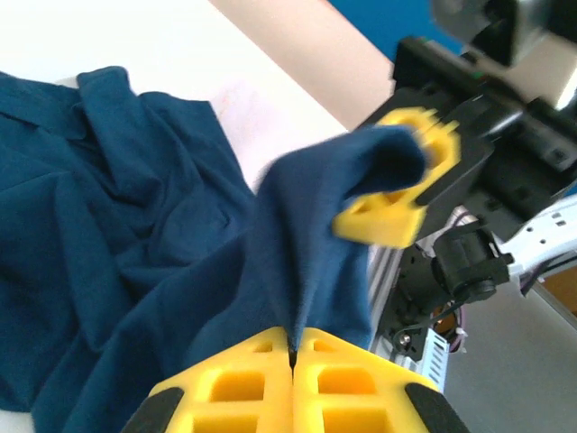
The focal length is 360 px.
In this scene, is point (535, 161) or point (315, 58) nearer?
point (535, 161)

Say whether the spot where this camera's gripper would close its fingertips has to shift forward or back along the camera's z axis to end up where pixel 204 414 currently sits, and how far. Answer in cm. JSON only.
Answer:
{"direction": "back", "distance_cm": 3.5}

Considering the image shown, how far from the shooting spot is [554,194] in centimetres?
15.4

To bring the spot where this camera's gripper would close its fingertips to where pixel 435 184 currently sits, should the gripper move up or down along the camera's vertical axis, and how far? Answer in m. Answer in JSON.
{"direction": "up", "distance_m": 0.048}

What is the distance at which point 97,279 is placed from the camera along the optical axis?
0.271 meters

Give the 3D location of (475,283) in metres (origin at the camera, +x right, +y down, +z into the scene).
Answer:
(0.220, 0.080, 0.416)

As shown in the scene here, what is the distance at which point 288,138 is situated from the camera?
57.1 centimetres

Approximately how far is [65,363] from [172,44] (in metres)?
0.475

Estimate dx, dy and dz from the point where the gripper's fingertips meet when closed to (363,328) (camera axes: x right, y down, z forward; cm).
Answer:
(3.3, 1.8, 7.2)

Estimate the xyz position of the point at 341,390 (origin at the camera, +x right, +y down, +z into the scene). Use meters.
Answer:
(0.011, 0.036, 0.072)

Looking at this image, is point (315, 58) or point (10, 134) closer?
point (10, 134)

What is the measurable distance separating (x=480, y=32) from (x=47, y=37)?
0.485 metres

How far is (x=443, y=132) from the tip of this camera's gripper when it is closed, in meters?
0.110

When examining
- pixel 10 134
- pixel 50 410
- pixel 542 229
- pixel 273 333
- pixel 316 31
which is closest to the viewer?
pixel 273 333

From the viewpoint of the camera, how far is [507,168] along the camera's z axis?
16.4 cm

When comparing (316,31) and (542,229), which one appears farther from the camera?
(316,31)

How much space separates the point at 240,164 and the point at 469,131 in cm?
36.3

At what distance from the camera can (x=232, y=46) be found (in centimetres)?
63.2

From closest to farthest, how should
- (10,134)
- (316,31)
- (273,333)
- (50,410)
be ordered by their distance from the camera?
(273,333)
(50,410)
(10,134)
(316,31)

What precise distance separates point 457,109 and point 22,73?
436 mm

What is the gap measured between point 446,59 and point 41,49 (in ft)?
1.476

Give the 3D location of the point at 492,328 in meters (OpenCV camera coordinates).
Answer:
(0.343, 0.190, 0.591)

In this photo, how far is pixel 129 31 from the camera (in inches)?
19.96

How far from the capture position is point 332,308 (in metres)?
0.167

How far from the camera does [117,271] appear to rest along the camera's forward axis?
28.7 centimetres

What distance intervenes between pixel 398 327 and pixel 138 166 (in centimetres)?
37.4

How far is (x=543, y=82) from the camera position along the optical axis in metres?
0.147
